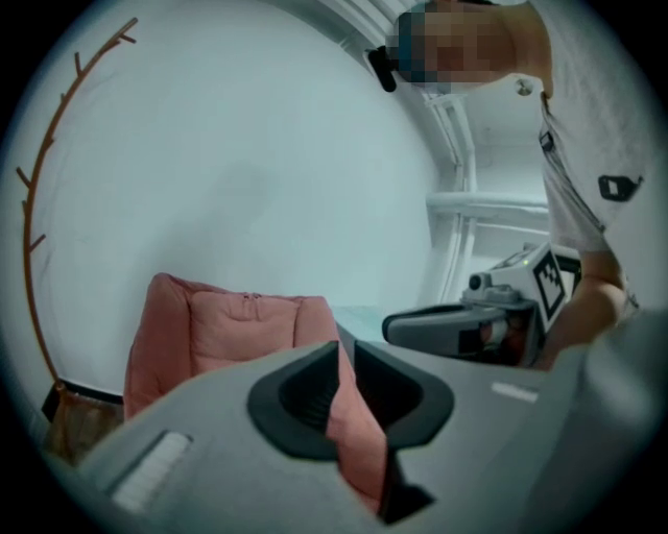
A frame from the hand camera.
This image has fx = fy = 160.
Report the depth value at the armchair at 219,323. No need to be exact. 39 centimeters
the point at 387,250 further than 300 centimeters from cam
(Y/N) N
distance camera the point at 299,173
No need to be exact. 70 centimeters
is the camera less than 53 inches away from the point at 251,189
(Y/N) Y
